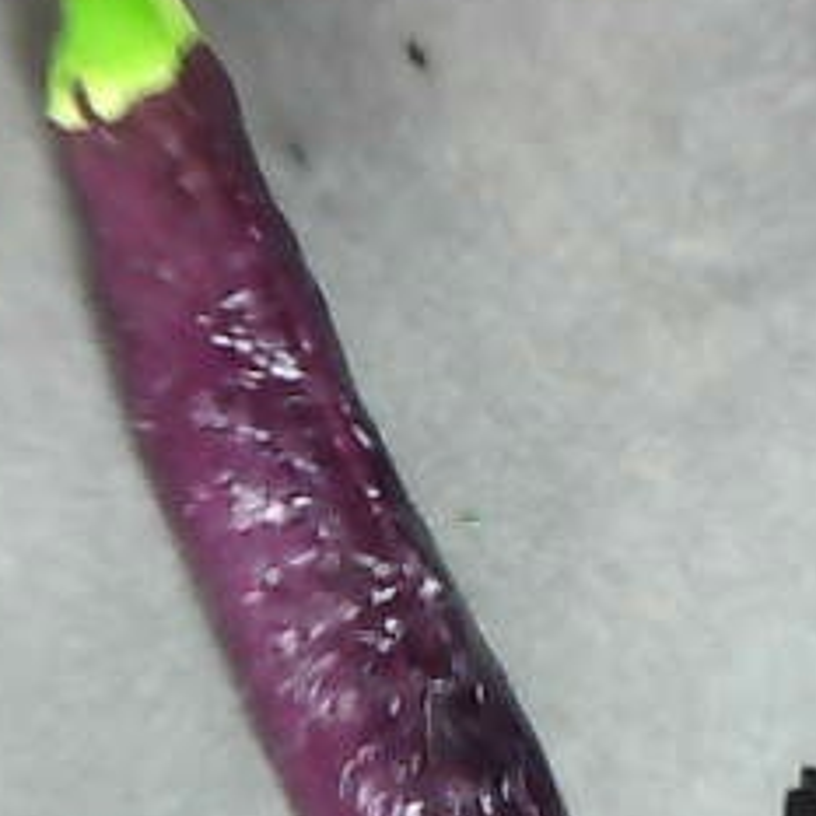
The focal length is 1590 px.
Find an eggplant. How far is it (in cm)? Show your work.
Location: (379, 702)
Endpoints: (151, 482), (351, 389)
Span in the image = √((351 - 151)² + (482 - 389)²) = 221 px
True span ≈ 3.3 cm
Depth = focal length · true span / span in the image = 1590 · 3.3 / 221 = 23.7 cm
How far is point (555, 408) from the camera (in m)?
0.269
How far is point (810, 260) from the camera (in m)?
0.273
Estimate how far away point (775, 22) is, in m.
0.266
